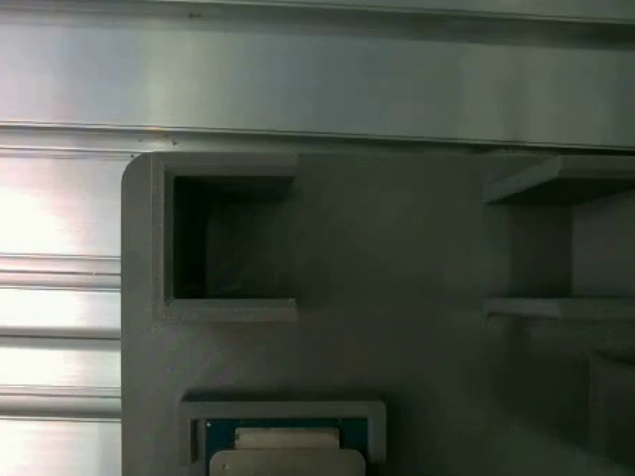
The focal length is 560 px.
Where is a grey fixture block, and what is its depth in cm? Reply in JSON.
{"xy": [600, 247], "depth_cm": 15.3}
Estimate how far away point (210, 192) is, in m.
0.151
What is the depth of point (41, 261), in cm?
17.0
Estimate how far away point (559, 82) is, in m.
0.172
